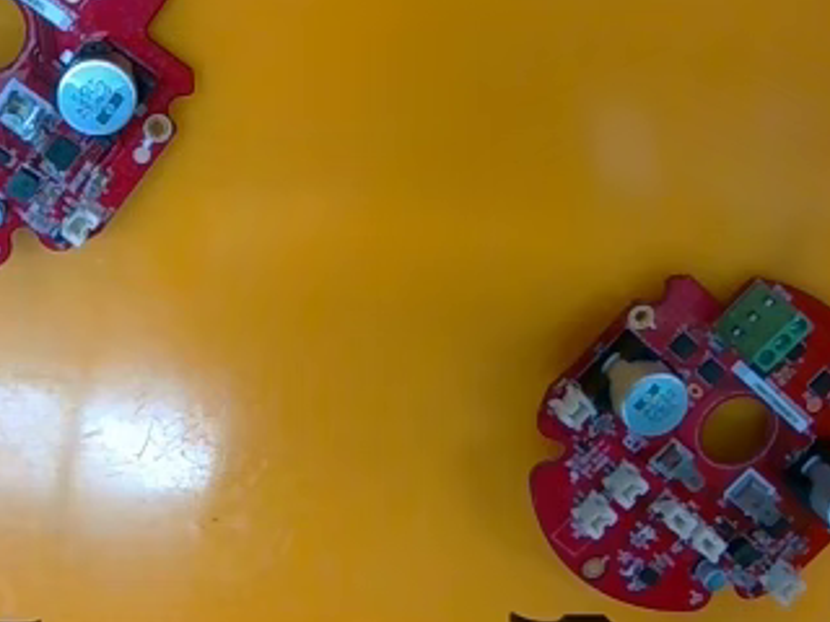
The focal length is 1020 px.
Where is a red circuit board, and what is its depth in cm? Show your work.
Position in the image: (826, 379)
Edges: (594, 585), (823, 307)
Apparent span = √((823 − 594)² + (585 − 307)²) = 360 px
Physical span ≈ 9.0 cm
Depth = focal length × physical span / apparent span = 1020 × 9.0 / 360 = 25.5 cm
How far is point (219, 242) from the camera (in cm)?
24.0
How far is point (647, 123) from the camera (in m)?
0.228
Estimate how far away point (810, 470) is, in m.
0.250
